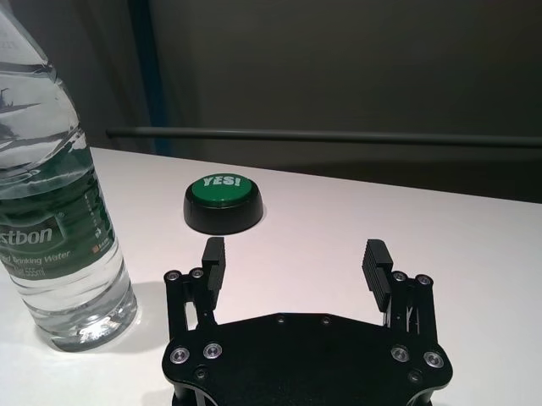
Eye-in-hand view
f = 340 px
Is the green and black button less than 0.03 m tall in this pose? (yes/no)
No
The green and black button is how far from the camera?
0.334 m
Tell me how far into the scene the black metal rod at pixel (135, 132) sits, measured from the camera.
0.773 m
